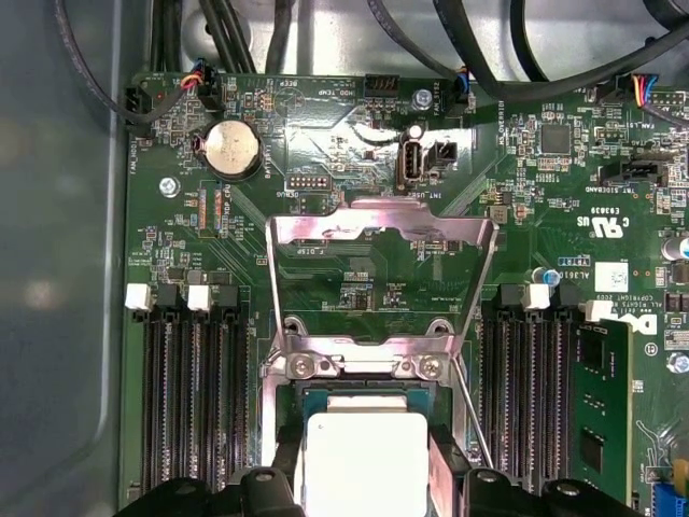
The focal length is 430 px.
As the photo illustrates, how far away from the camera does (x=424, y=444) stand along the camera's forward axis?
144 millimetres

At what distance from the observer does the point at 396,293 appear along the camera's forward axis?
0.161m

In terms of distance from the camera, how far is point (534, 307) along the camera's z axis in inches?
5.70

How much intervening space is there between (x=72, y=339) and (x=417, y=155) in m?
0.127

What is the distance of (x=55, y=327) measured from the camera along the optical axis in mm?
123

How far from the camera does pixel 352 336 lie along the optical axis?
15.9 cm

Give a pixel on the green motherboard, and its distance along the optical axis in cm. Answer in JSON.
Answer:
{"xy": [323, 120], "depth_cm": 16.1}

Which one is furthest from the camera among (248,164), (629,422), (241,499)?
(248,164)

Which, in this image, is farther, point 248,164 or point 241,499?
point 248,164

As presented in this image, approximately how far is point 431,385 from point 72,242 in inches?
5.09

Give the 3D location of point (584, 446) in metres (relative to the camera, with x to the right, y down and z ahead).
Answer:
(0.084, 0.064, 0.148)

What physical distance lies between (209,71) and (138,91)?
1.08 inches

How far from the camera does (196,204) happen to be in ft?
0.522

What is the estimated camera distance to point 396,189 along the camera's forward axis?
0.162 meters

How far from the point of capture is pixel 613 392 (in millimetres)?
135

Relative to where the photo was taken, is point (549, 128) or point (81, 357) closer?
point (81, 357)

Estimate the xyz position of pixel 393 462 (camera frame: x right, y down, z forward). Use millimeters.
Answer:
(17, 67, 143)

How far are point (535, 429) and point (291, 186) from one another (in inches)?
5.03
